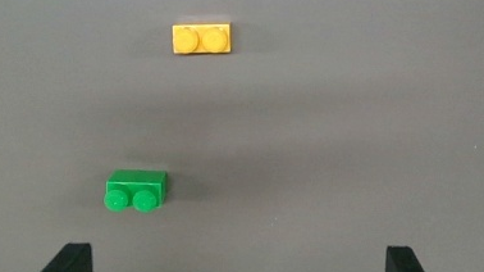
Please report the left/right offset of the yellow block near 190,37 from the gripper. Answer: 80 millimetres to the left
What is the depth gap between the gripper fingertips and the yellow block near 190,37, along the approach direction only? Answer: About 379 millimetres
